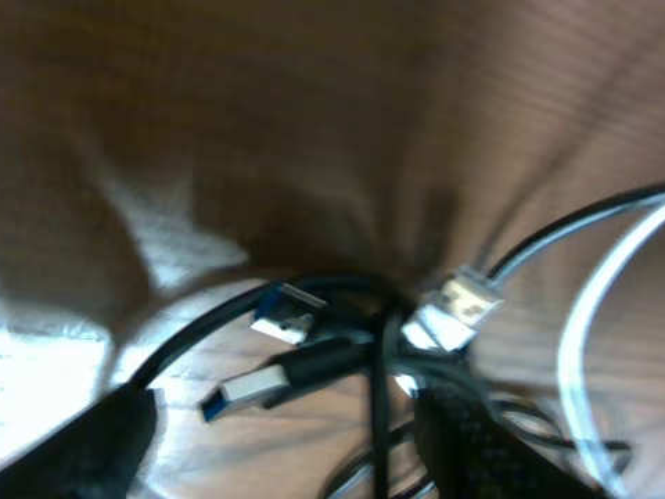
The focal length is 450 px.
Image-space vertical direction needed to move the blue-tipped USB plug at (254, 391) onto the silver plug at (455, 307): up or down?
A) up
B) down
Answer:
A)
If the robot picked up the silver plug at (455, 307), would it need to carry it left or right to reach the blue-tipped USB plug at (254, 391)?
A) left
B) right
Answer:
A)
